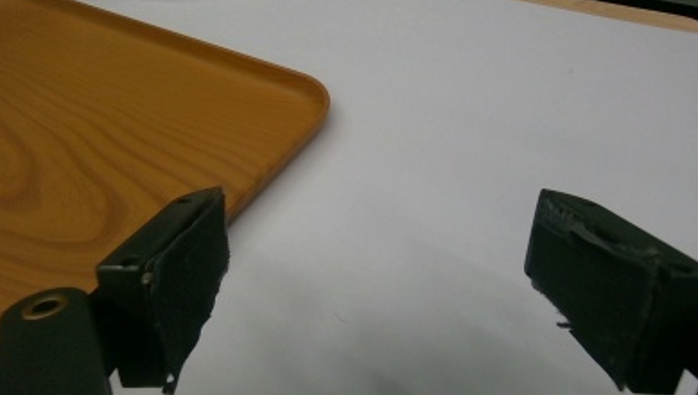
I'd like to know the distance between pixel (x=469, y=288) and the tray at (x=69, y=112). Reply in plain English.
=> Straight line: 24 centimetres.
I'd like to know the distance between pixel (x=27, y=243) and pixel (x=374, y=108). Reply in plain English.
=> Straight line: 19 centimetres.
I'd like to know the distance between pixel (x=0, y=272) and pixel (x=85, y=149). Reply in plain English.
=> Straight line: 8 centimetres.
